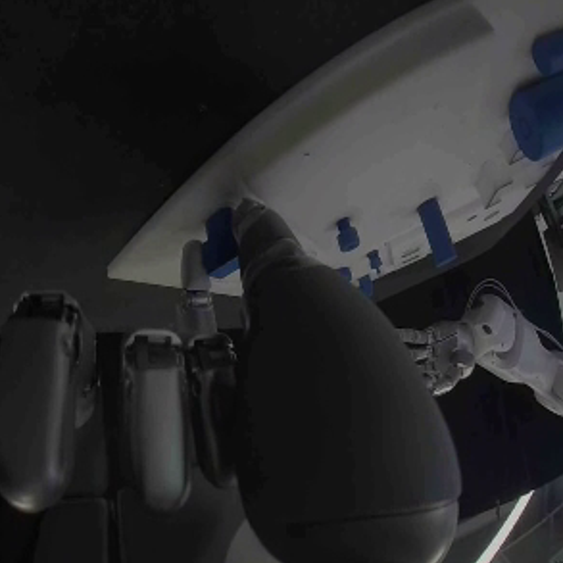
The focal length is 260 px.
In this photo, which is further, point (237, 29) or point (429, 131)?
point (429, 131)

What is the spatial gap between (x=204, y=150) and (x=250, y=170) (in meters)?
0.024

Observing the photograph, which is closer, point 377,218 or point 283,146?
point 283,146

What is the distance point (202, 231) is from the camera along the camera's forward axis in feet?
0.473

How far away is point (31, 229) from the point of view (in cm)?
9.1

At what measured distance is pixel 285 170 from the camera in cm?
10.0

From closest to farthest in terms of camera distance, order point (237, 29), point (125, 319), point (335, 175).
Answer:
point (237, 29) < point (335, 175) < point (125, 319)

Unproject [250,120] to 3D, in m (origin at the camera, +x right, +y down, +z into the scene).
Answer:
(-0.012, -0.054, 0.099)

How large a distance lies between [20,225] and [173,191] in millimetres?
83

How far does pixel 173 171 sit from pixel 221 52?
0.166ft

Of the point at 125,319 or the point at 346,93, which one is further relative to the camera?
the point at 125,319

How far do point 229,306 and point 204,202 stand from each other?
0.196 m

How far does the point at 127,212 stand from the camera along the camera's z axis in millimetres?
115

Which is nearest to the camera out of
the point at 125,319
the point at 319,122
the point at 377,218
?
the point at 319,122

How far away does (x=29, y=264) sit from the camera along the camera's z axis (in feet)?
0.355

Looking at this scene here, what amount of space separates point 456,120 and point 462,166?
5.1 centimetres

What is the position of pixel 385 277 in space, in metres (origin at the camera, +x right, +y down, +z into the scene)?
(0.200, -0.008, 0.479)

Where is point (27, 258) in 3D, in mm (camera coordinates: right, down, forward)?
(-147, -14, 104)

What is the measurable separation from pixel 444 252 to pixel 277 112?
0.451ft

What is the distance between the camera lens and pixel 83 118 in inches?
2.62

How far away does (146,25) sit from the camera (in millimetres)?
54

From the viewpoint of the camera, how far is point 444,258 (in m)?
0.161

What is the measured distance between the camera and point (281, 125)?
0.307ft
